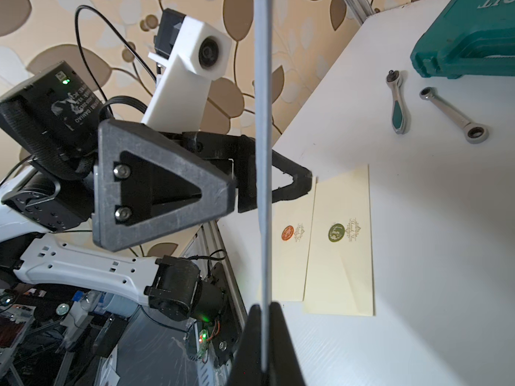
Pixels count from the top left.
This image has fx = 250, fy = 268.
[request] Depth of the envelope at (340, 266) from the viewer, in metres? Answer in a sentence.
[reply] The distance between the lens and the envelope at (340, 266) is 0.356 metres.
